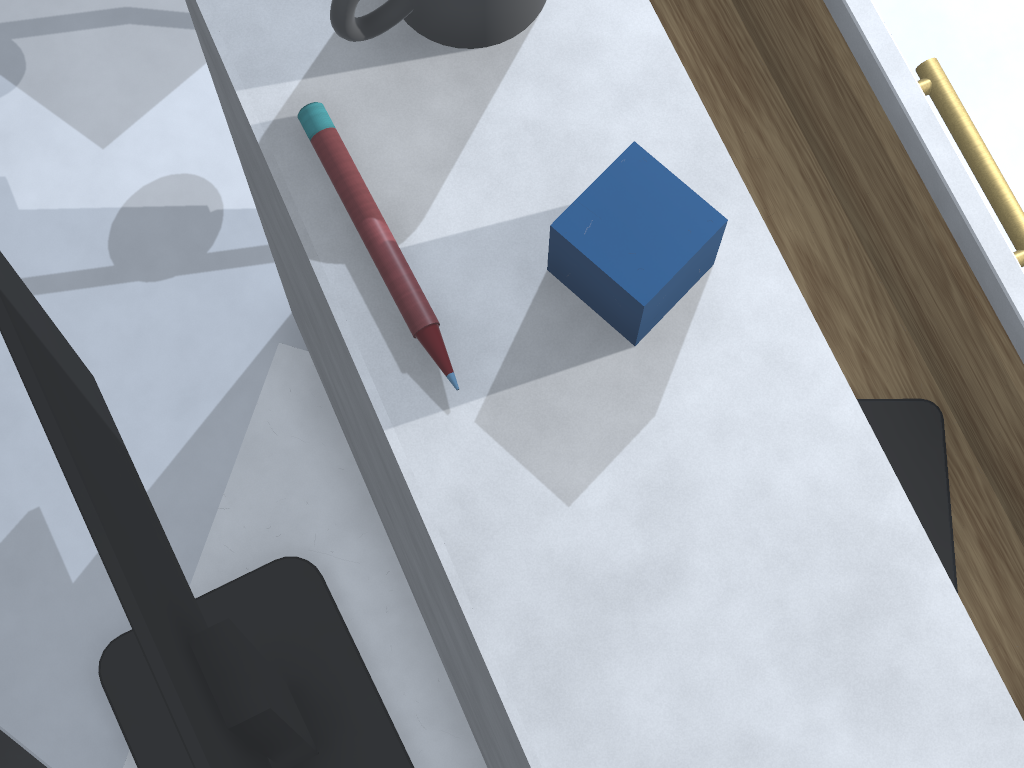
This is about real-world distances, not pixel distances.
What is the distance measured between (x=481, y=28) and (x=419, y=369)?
14.7 centimetres

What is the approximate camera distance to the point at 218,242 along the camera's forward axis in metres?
1.338

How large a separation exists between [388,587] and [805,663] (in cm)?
61.5

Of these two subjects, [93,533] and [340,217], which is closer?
[340,217]

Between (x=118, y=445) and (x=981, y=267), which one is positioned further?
(x=118, y=445)

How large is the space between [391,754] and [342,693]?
54mm

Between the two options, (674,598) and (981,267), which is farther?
(981,267)

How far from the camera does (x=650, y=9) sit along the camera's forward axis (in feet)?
2.507

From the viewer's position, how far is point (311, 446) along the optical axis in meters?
1.292

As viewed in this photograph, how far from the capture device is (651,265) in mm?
678

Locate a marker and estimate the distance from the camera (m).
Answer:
[375,234], 0.720 m

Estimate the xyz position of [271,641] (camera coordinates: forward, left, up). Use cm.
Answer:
(124.0, 16.8, -18.0)

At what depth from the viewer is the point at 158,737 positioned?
4.004 feet

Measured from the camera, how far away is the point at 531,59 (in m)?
0.757

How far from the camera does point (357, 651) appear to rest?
4.067 ft

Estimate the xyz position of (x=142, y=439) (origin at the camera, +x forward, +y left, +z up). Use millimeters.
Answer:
(1293, 270, -41)

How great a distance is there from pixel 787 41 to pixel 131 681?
66.9 cm

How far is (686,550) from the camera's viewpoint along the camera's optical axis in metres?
0.695
